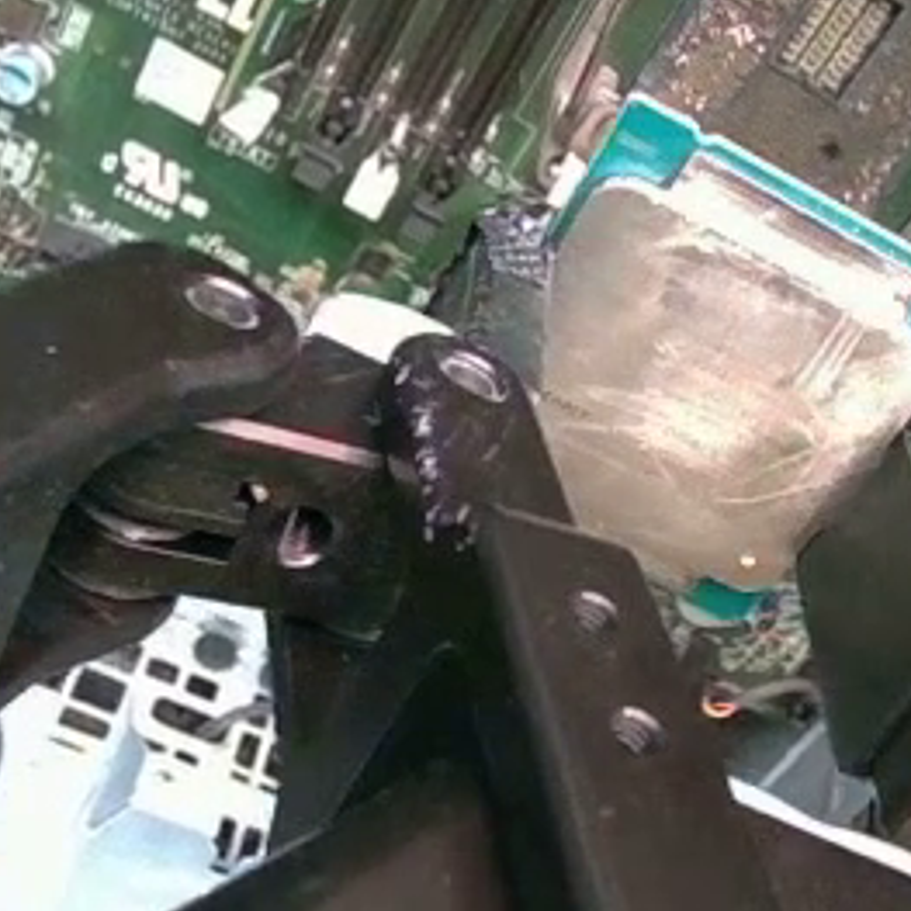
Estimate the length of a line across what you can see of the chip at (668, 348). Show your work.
Physical size ≈ 3.9 cm
Edge pixels: (549, 280), (864, 462)
Size in pixels = √((864 − 549)² + (462 − 280)²) = 364 px
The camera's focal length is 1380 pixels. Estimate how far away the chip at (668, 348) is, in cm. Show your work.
Distance from the camera = focal length × physical size ÷ size in pixels = 1380 × 3.9 ÷ 364 = 14.8 cm
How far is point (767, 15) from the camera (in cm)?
23.4
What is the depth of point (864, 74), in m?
0.24
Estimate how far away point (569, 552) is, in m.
0.09
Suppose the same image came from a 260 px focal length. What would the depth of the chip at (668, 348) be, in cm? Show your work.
Distance from the camera = focal length × physical size ÷ size in pixels = 260 × 3.9 ÷ 364 = 2.8 cm
